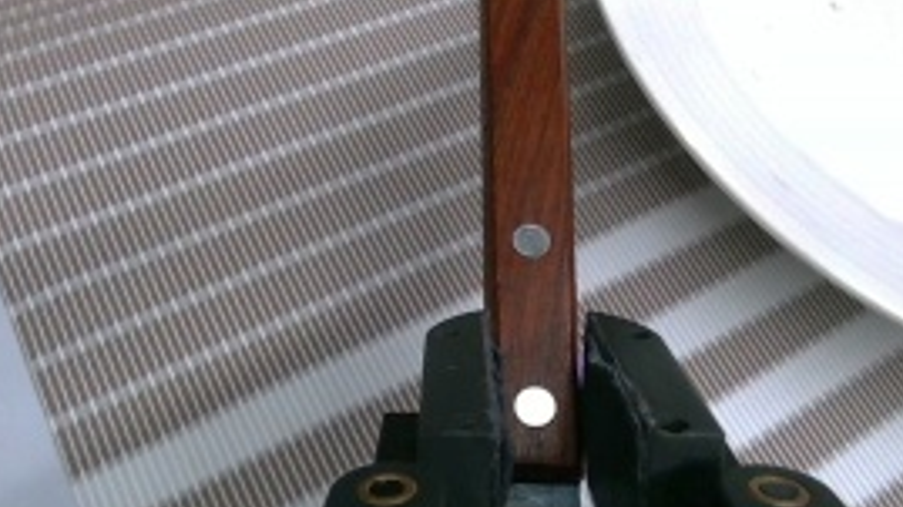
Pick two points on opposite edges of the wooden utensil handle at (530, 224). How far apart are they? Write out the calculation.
Actual size ≈ 1.2 cm
Edges: (483, 226), (571, 224)
Size in the image = √((571 - 483)² + (226 - 224)²) = 88 px
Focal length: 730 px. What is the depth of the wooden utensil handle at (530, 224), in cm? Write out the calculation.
Depth = focal length · actual size / size in the image = 730 · 1.2 / 88 = 10.0 cm
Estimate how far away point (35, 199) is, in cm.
15.2
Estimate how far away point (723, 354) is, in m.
0.16
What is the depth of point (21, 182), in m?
0.15
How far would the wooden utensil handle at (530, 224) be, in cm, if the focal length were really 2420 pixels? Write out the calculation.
Depth = focal length · actual size / size in the image = 2420 · 1.2 / 88 = 33.0 cm
